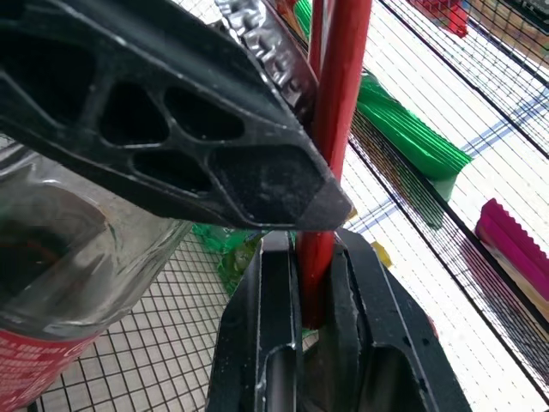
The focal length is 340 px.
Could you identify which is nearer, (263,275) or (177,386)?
(263,275)

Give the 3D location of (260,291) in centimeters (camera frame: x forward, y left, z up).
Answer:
(6.7, 0.2, -1.7)

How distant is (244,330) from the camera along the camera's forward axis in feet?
0.206

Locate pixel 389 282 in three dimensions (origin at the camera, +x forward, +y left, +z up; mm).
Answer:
(69, -24, -16)

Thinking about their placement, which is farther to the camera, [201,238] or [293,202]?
[201,238]

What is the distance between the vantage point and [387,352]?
58 mm

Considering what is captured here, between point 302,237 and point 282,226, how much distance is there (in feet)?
0.037

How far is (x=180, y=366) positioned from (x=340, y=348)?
24.4cm

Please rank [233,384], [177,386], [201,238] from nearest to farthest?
[233,384] → [177,386] → [201,238]

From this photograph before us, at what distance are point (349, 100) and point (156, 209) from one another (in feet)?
0.128

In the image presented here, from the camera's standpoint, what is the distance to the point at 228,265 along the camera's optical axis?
0.427 m

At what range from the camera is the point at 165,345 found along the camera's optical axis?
26.6 cm

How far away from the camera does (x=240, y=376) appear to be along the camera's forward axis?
0.056 meters

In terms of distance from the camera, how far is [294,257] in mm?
76

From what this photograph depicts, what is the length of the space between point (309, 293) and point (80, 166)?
0.051m

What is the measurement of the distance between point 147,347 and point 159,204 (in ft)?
0.752

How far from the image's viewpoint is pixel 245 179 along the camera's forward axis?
58 millimetres

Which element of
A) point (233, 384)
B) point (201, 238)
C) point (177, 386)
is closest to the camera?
point (233, 384)

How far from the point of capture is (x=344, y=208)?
6.1cm

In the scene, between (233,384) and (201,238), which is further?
(201,238)

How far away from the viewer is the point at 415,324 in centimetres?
6.2

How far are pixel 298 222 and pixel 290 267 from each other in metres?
0.016

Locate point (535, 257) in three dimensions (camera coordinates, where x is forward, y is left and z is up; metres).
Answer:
(0.158, -0.125, -0.025)
